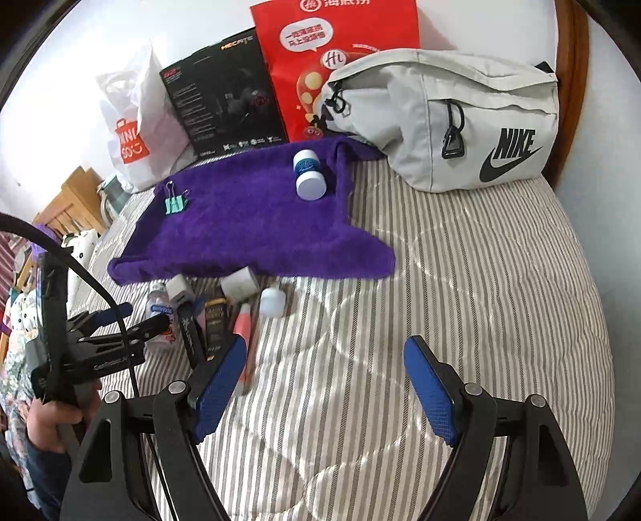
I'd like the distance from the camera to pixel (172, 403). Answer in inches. 2.4
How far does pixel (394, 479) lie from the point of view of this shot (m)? 0.136
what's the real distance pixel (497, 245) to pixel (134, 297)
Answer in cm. 48.1
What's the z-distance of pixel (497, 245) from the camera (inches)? 9.1
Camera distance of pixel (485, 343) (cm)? 18.1
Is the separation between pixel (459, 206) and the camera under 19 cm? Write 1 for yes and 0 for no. 0
